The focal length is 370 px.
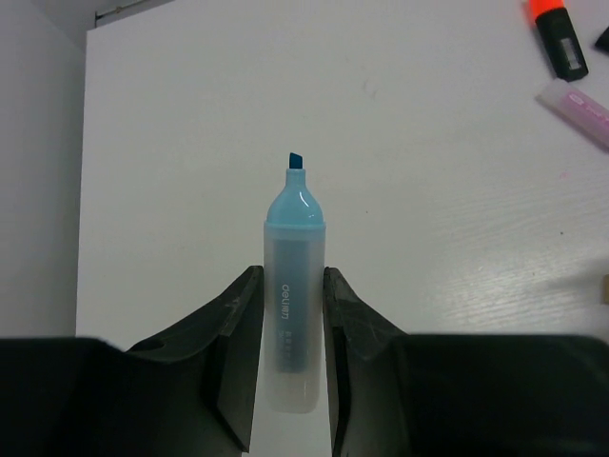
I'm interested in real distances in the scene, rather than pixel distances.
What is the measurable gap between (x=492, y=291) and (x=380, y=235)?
104 millimetres

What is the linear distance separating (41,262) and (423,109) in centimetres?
49.9

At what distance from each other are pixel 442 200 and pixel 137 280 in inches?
12.30

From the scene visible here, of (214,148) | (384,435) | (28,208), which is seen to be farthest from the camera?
(28,208)

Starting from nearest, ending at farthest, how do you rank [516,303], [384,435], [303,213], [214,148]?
[384,435], [303,213], [516,303], [214,148]

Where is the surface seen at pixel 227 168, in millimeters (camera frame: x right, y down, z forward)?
(-85, -70, 398)

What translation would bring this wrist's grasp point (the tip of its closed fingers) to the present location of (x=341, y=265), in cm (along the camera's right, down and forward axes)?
(3.7, 1.3, 19.1)

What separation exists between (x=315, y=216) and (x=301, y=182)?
13mm

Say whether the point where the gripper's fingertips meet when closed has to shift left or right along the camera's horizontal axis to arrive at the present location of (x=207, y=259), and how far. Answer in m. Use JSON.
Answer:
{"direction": "left", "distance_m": 0.093}

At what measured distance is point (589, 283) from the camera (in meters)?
0.292

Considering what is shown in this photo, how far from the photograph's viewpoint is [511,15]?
14.78 inches

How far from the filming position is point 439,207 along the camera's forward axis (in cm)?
33.5

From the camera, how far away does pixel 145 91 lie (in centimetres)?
45.8

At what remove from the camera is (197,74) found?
446 mm

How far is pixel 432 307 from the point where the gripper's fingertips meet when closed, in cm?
20.3

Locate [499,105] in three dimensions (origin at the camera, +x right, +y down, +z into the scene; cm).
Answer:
(18.3, -12.2, 35.1)

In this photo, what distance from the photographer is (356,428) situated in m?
0.063

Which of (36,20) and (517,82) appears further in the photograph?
(36,20)

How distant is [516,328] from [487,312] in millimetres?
24

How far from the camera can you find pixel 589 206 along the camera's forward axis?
0.308 m

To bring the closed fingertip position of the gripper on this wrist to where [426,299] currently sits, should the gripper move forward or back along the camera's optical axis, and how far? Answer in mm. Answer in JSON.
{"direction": "forward", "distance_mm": 166}

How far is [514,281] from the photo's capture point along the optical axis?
304mm

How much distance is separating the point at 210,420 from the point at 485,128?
0.361 meters

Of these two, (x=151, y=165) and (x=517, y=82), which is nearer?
(x=517, y=82)

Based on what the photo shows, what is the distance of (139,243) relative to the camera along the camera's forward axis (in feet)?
1.298

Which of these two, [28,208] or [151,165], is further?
[28,208]

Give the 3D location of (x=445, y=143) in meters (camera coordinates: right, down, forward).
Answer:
(0.131, -0.085, 0.351)
